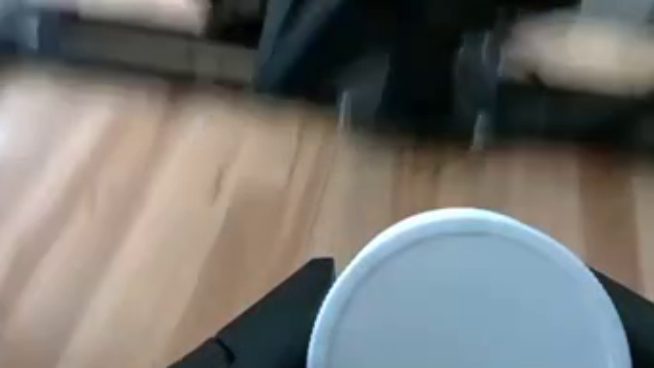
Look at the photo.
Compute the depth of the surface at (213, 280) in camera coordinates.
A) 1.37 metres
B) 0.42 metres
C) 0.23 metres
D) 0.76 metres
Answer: B
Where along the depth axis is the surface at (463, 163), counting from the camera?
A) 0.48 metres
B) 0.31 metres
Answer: A
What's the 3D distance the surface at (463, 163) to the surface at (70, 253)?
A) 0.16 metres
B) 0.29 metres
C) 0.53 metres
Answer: B
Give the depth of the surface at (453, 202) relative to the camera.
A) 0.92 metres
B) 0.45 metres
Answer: B
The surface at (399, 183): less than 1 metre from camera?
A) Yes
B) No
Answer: A
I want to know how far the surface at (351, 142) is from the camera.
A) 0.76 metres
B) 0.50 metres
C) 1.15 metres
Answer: B
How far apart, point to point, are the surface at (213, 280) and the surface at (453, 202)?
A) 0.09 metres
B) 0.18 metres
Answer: B
